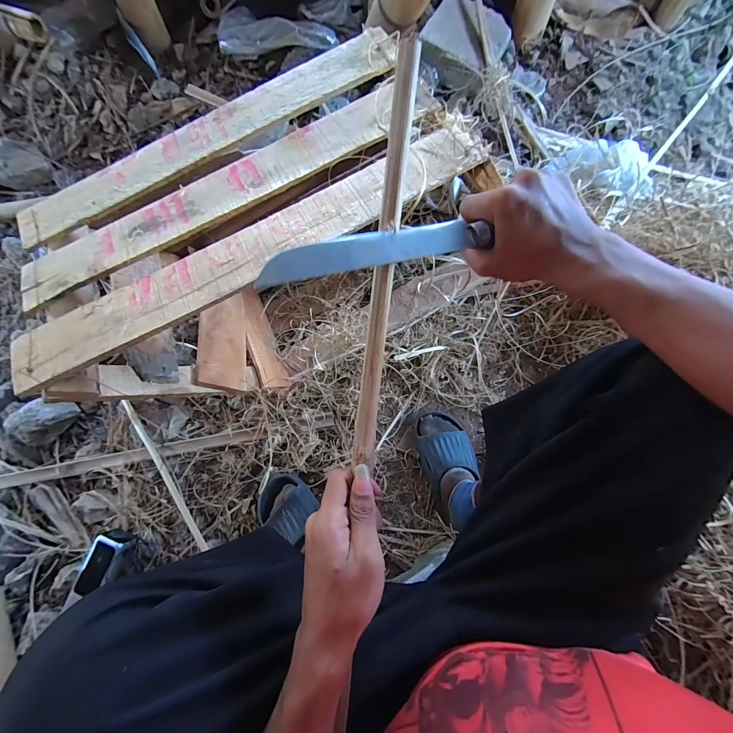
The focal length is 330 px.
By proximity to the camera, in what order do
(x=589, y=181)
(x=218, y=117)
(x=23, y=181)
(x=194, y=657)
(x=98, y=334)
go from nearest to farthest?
(x=194, y=657) → (x=98, y=334) → (x=218, y=117) → (x=589, y=181) → (x=23, y=181)

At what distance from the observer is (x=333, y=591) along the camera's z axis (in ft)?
0.75

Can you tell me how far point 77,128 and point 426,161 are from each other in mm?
999

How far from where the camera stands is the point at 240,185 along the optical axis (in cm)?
43.7

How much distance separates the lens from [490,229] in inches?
10.98

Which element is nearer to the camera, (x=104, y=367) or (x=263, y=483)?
(x=104, y=367)

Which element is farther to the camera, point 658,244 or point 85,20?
point 85,20

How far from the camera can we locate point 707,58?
0.95 meters

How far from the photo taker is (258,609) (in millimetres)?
288

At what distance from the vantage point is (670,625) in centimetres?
50.3

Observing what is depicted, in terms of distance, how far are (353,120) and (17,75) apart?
1.08 m

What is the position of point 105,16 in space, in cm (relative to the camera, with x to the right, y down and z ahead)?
(-68.8, -92.2, 86.3)

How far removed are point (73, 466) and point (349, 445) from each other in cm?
53.1

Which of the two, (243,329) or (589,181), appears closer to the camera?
(243,329)

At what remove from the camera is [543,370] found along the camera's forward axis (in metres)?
0.72

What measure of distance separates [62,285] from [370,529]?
47.9 cm

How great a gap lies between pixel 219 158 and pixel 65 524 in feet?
2.37

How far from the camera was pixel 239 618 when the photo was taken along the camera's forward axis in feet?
0.89

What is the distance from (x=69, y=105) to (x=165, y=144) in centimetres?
71.1

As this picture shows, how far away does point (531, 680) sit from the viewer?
268mm

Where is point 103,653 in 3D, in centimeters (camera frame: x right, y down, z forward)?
(-17.2, 18.8, 21.5)

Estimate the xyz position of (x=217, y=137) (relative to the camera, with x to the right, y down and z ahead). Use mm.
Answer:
(-215, -331, 473)

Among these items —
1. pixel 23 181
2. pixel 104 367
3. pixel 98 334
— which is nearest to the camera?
pixel 98 334
